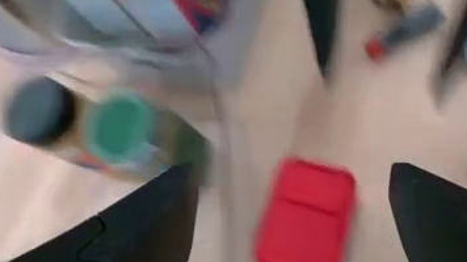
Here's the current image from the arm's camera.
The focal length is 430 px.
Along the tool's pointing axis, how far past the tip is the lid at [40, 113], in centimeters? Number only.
14.8

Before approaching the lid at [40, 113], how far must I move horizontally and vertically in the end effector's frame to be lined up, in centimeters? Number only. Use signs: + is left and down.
[+14.5, +3.5]

